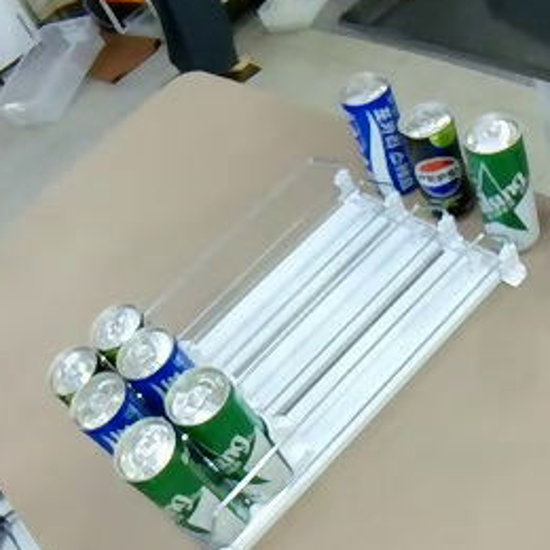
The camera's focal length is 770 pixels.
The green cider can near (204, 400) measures 1.9 inches across.
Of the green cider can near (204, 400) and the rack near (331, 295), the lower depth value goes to the green cider can.
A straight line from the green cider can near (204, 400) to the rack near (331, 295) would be 9.6 inches long.
